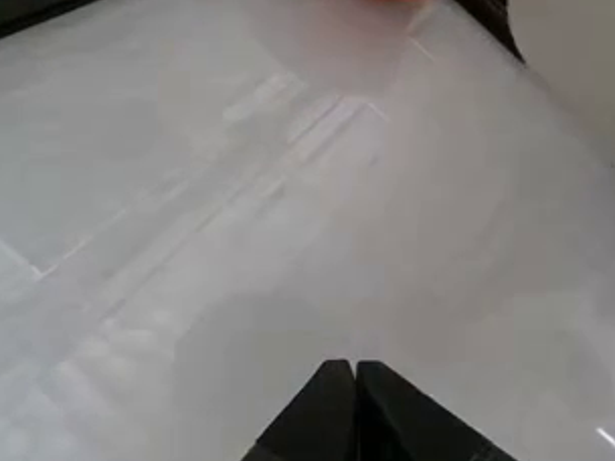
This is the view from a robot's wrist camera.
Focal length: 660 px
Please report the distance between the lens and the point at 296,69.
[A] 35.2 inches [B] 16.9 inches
B
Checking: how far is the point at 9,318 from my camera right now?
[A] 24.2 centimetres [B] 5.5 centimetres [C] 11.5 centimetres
A
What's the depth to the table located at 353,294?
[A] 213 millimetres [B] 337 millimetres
B
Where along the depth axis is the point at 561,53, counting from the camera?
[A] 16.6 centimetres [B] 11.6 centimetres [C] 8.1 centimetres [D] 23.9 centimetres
D
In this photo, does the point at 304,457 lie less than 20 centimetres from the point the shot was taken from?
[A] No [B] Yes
B
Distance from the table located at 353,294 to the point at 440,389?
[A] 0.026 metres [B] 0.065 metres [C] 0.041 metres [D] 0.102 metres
B
